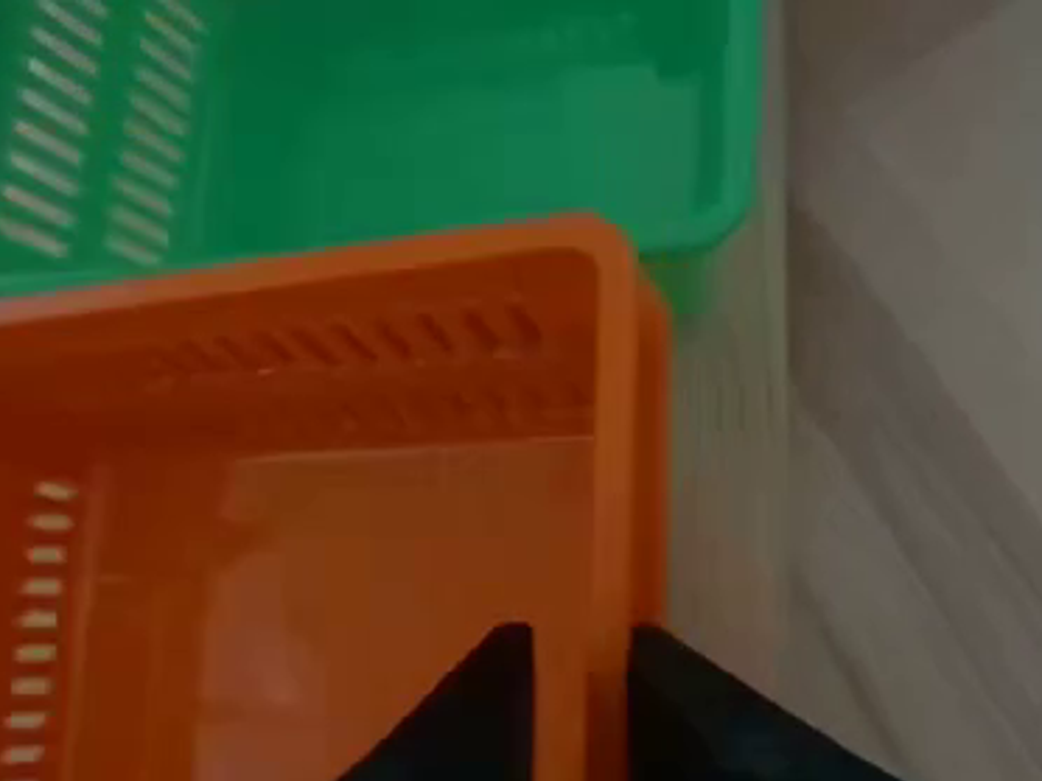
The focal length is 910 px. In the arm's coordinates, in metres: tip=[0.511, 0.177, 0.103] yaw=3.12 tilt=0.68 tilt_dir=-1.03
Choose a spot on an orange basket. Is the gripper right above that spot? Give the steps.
Orange basket: pixel (228, 564)
Where the gripper would land: (739, 688)
Offset right in the image ≈ -0.094 m
Offset up in the image ≈ 0.025 m
Image right, in the arm's axes = (cos(yaw), sin(yaw)) = (cos(3.12), sin(3.12)) = (-1.000, 0.022)
Image up, in the arm's axes = (-sin(yaw), cos(yaw)) = (-0.022, -1.000)
Move = offset right * image right + offset up * image up = -0.094 * (-1.000, 0.022) + 0.025 * (-0.022, -1.000) = (0.093, -0.027) m
Goal = tip + move = (0.511, 0.177) + (0.093, -0.027) = (0.604, 0.150) m
Length of the move = sqrt(0.093^2 + (-0.027)^2) = 0.097 m
Lined up (within 0.02 m)? 0.097 >= 0.02, so no
